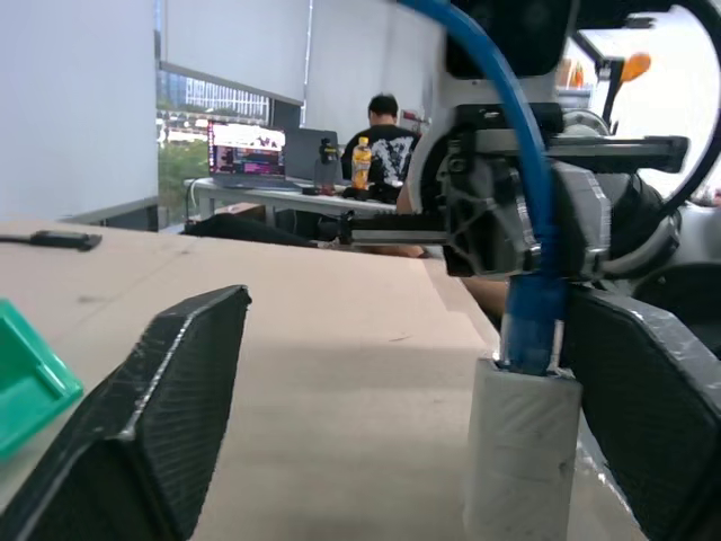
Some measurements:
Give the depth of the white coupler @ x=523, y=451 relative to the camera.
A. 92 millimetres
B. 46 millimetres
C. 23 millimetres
A.
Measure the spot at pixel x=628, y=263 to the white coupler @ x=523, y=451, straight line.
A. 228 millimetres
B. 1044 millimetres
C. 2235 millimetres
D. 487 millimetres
A.
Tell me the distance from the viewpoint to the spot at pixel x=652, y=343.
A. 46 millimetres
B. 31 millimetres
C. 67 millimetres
C.
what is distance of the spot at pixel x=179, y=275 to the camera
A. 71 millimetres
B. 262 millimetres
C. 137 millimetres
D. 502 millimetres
D.
